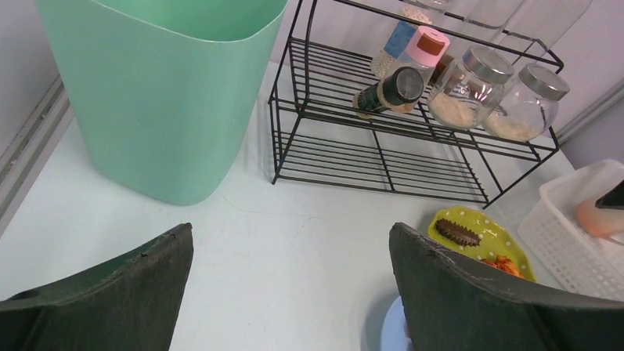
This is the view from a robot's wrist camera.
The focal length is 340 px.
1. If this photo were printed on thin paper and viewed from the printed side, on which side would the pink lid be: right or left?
right
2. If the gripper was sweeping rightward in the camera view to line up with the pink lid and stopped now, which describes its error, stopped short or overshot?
stopped short
